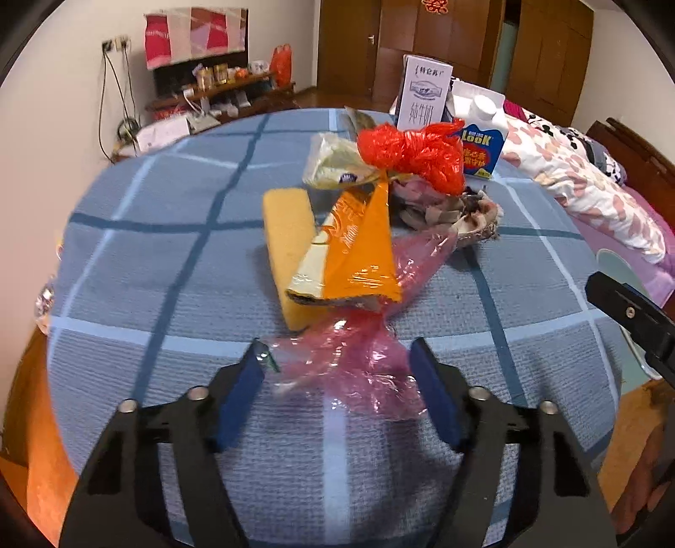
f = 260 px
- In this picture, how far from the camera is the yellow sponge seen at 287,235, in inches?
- Its depth is about 5.7 in.
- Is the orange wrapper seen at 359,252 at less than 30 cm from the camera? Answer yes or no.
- yes
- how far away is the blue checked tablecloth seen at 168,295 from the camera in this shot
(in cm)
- About 14.5 cm from the camera.
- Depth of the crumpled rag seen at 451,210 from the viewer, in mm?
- The camera is 177 mm from the crumpled rag seen at 451,210.
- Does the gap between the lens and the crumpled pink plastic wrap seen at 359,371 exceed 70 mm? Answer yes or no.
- yes
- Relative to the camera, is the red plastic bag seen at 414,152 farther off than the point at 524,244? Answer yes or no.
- no
